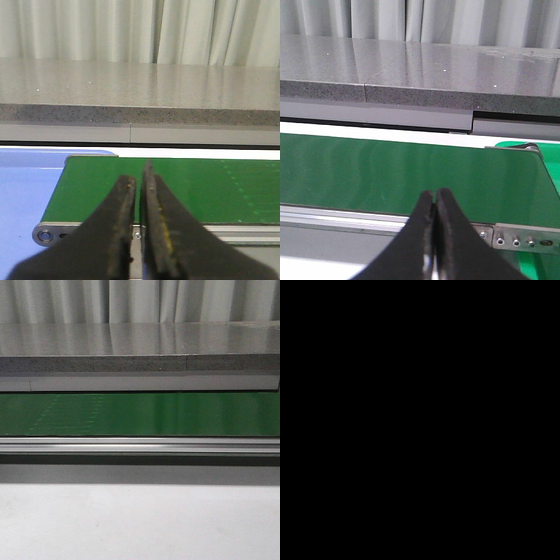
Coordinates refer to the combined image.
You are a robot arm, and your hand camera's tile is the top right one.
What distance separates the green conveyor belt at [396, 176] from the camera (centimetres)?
Its depth is about 32.3 centimetres.
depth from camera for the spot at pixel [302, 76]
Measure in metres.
Roughly 0.580 metres from the viewpoint.
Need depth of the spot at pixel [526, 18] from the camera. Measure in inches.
35.0 inches, roughly.
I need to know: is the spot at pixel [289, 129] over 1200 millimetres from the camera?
Nope.
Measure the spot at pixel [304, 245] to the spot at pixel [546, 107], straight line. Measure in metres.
Somewhere around 0.427 metres.
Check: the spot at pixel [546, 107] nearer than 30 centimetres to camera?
Nope.
